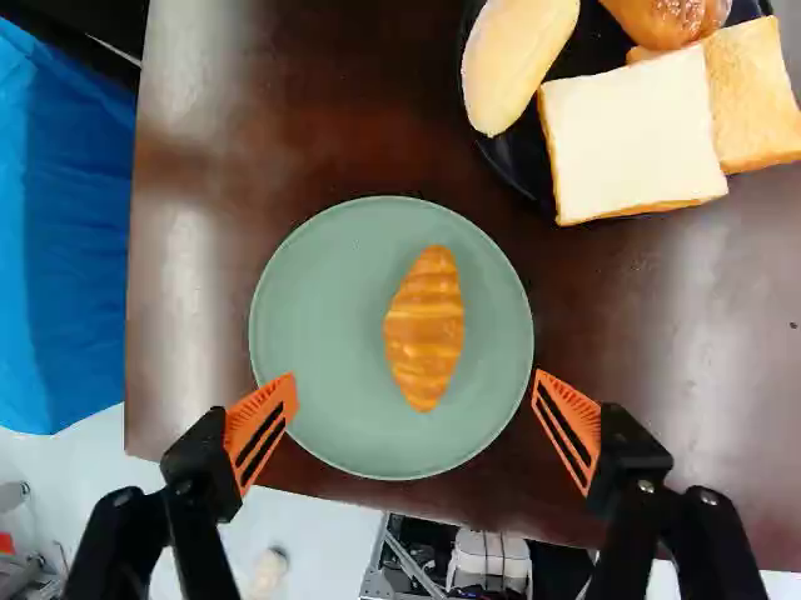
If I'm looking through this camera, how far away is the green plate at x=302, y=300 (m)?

The green plate at x=302, y=300 sits about 0.284 meters away.

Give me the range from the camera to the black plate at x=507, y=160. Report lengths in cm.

It's about 25.4 centimeters away.

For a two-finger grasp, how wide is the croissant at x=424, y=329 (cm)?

My estimate is 6.7 centimeters.

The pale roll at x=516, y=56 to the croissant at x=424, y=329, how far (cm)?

Around 20.1 centimeters.

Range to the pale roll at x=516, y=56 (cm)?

Depth: 20.1 centimeters.

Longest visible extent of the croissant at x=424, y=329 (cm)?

About 13.6 centimeters.

